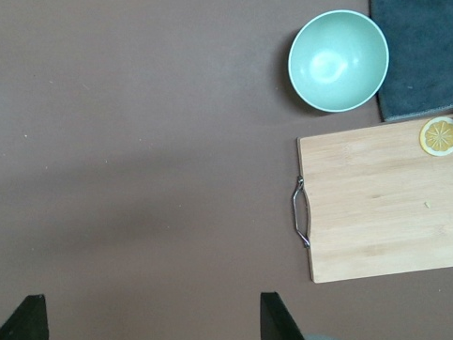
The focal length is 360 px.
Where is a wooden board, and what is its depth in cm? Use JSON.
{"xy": [387, 202], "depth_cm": 55.2}
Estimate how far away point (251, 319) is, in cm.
60.3
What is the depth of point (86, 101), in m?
0.560
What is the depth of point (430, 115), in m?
0.539
